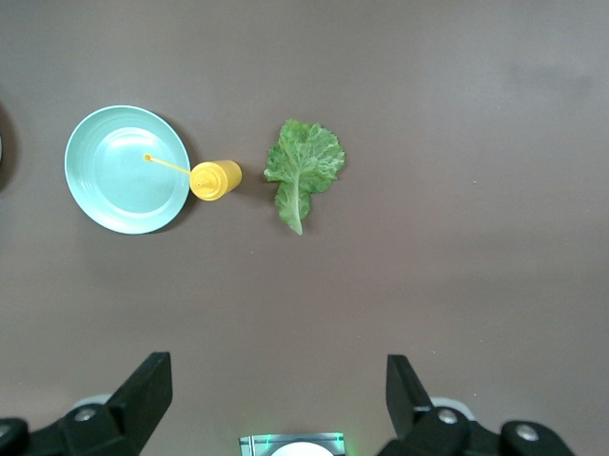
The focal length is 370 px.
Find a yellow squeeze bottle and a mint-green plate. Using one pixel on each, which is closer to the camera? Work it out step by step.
Yellow squeeze bottle: pixel (215, 180), depth ≈ 44.8 cm
Mint-green plate: pixel (120, 180), depth ≈ 59.4 cm
Depths: 44.8 < 59.4
Closer: yellow squeeze bottle
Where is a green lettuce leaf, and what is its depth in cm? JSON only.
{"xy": [305, 170], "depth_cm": 57.0}
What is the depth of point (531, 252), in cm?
61.4
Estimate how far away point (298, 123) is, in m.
0.571
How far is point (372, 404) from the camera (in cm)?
67.7
